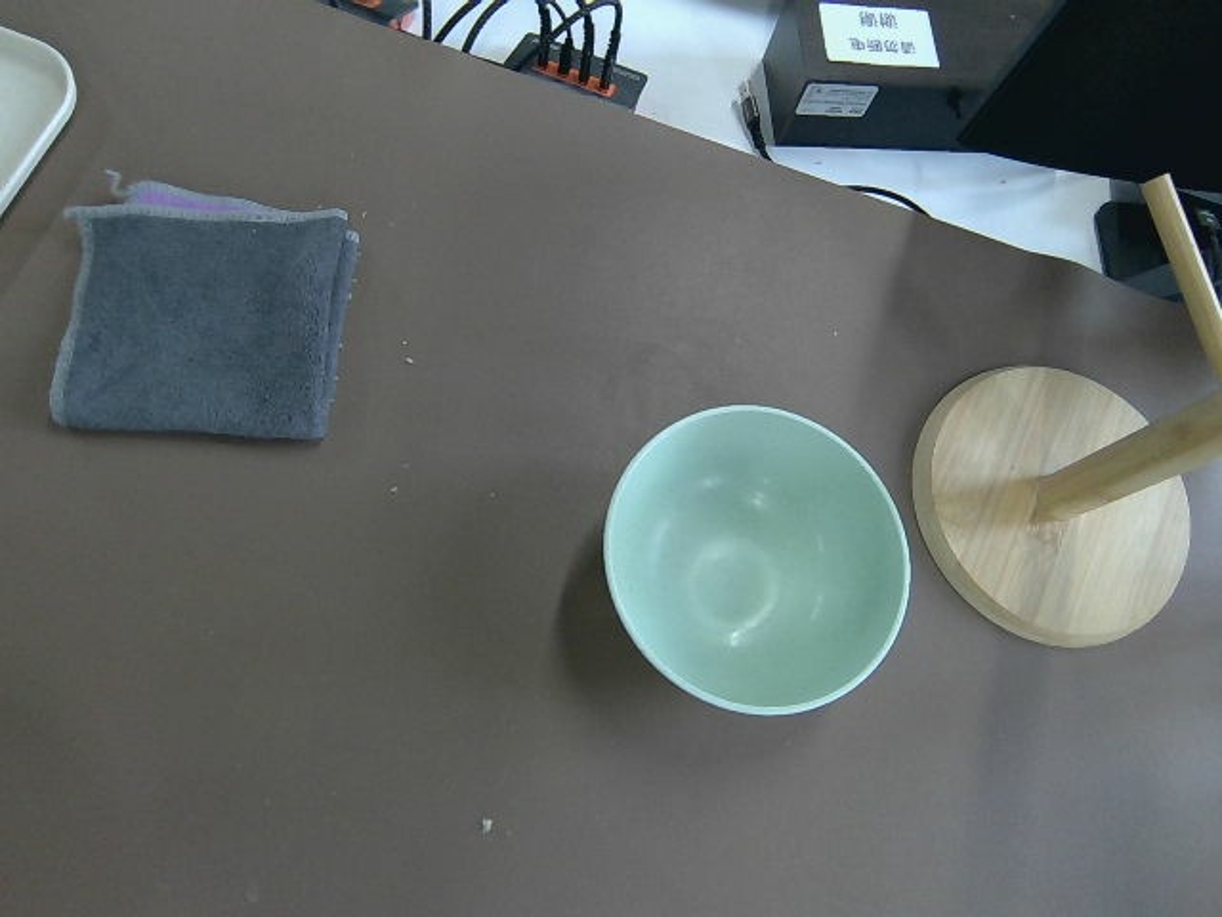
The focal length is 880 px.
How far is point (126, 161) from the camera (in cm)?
45.9
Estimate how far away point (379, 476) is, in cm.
42.4
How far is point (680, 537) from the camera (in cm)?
41.8
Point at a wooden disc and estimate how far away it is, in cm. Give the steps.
Pixel: (1079, 581)
Edge pixels: (971, 378), (1127, 632)
Size in pixels = sqrt((1127 - 971)^2 + (632 - 378)^2) = 298 px
True size: about 14.9 cm
Depth = focal length * true size / size in pixels = 880 * 14.9 / 298 = 44.0 cm
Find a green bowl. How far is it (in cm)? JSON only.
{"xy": [757, 545], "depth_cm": 42.4}
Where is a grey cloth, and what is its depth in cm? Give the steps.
Pixel: (210, 300)
Edge pixels: (73, 301), (341, 329)
Size in pixels = sqrt((341 - 73)^2 + (329 - 301)^2) = 269 px
True size: about 12.6 cm
Depth = focal length * true size / size in pixels = 880 * 12.6 / 269 = 41.2 cm
